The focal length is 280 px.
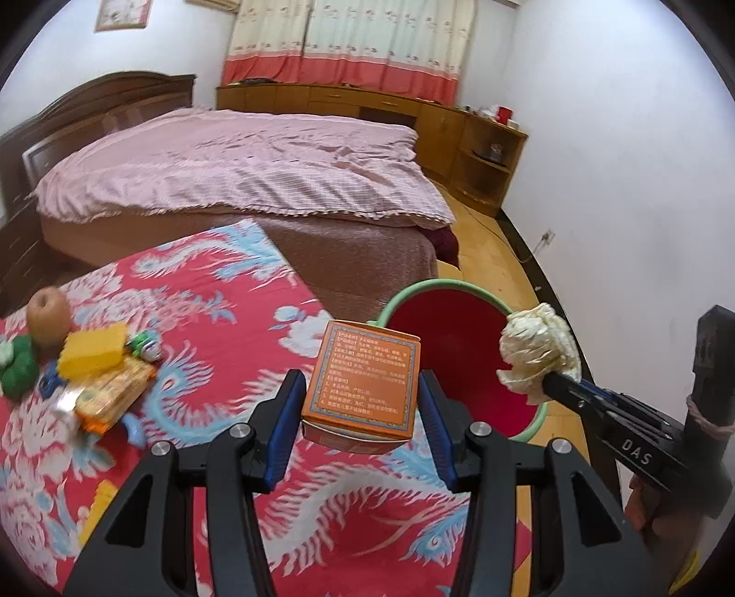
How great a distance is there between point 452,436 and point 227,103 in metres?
3.582

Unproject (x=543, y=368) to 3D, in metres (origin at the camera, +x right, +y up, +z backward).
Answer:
(0.128, -0.046, -0.169)

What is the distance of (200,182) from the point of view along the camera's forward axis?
26.67 inches

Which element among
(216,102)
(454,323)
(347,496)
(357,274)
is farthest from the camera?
(216,102)

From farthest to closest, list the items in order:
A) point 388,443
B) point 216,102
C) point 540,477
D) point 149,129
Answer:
point 216,102 → point 149,129 → point 388,443 → point 540,477

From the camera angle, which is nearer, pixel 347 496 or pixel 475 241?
pixel 347 496

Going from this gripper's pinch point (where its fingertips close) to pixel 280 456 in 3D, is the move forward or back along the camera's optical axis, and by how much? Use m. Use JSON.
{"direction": "back", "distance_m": 0.053}

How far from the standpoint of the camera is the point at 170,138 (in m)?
1.148

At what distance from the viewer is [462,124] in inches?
84.16

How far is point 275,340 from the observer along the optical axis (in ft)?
0.868

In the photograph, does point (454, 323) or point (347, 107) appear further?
point (347, 107)

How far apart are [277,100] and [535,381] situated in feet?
10.714

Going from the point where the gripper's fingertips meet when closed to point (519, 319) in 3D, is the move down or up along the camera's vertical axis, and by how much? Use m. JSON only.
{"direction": "up", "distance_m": 0.023}

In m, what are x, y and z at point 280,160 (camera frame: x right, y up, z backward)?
(-0.290, 0.503, -0.866)

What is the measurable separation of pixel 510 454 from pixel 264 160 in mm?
1042

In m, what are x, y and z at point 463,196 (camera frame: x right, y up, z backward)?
(0.876, 0.948, -2.264)

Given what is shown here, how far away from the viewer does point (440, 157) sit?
2.440 meters

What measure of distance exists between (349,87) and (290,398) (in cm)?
311.6

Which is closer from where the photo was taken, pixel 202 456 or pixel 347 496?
pixel 202 456

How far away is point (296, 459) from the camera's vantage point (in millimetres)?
185

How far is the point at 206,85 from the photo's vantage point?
2009 mm

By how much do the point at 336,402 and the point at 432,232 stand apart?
2.195 ft

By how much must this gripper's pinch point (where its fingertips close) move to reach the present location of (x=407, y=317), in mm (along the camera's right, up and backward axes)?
(61, 16, -258)

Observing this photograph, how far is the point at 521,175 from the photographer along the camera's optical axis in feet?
5.797

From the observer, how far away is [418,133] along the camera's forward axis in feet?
7.976

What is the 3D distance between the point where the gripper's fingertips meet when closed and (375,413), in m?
0.030

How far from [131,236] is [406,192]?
2.896 ft
